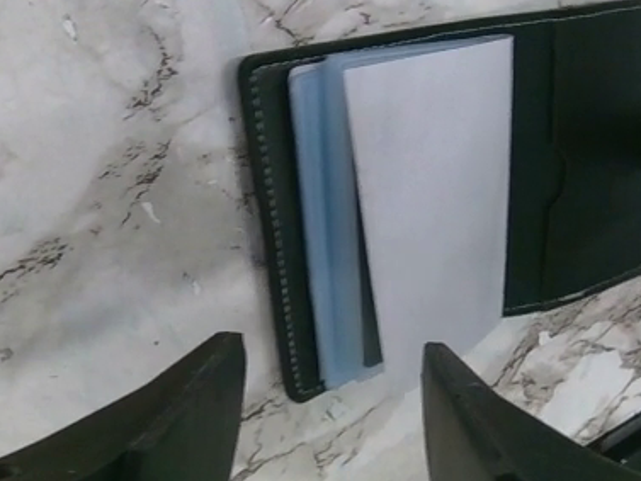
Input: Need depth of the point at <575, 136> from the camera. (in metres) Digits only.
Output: 0.219
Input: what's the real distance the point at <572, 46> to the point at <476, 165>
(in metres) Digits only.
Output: 0.049
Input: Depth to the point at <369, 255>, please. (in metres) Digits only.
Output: 0.193
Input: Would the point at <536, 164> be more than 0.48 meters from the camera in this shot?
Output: no
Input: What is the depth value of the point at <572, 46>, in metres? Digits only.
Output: 0.207
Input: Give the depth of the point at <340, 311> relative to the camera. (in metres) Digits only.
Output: 0.197
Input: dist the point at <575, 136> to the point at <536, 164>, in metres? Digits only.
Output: 0.018
